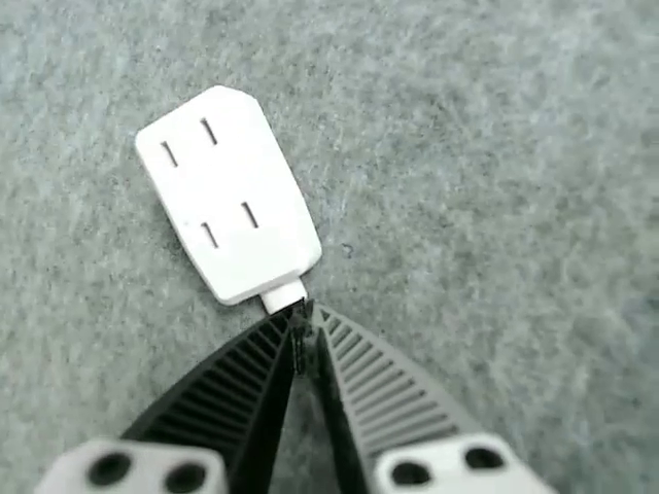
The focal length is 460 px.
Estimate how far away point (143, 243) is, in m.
0.140
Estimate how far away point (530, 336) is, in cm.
10.1
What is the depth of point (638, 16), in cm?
9.8
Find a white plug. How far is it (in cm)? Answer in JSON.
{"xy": [213, 160], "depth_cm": 11.2}
